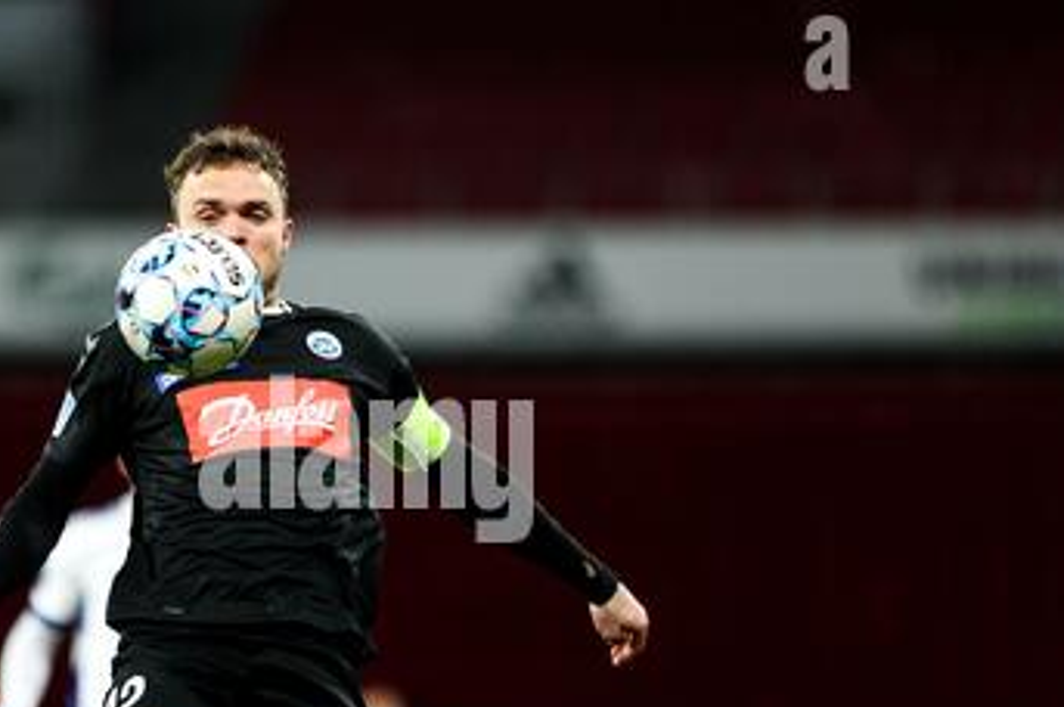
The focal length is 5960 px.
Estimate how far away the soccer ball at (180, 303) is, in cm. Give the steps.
Endpoints: (114, 303), (265, 303)
Real span ≈ 27.7 cm
Span in pixels = 265 − 114 = 151 px
Depth = focal length × real span ÷ span in pixels = 5960 × 27.7 ÷ 151 = 1093.3 cm
